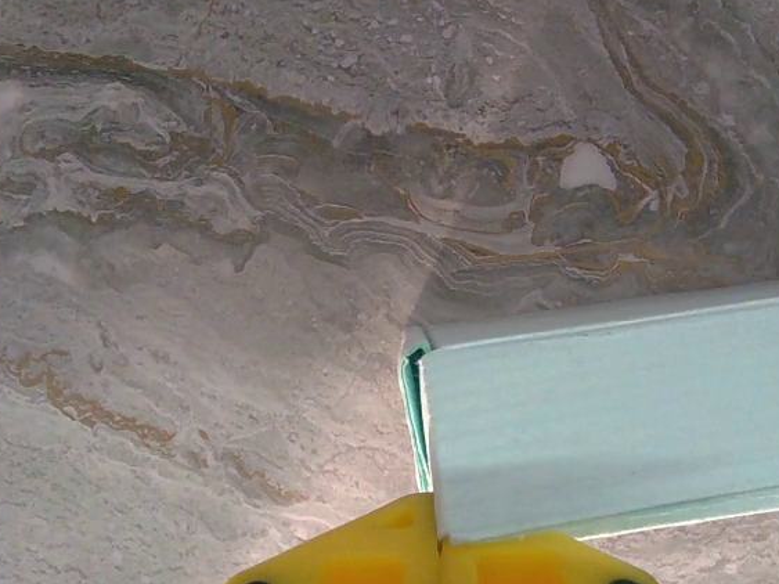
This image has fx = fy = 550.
**Does the hand have to go higher or lower in its camera image to point at the box seen at (628, 404)? Tell me briefly.**
Up, in the image.

**lateral delta fingertips to the box seen at (628, 404)
Round it. Tell me briefly.**
Close to 4 cm to the right.

